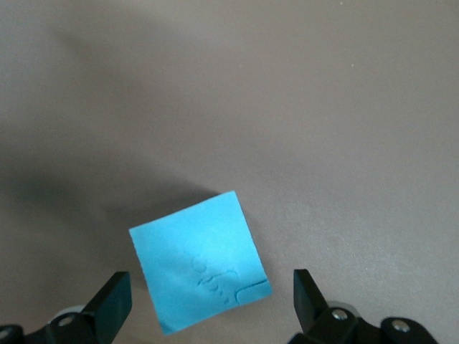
Could you estimate how far the light blue block is from the camera?
Answer:
approximately 0.149 m
how much do we translate the arm in the plane at right angles to the fingers to target the light blue block
Answer:
left 0.007 m, up 0.017 m
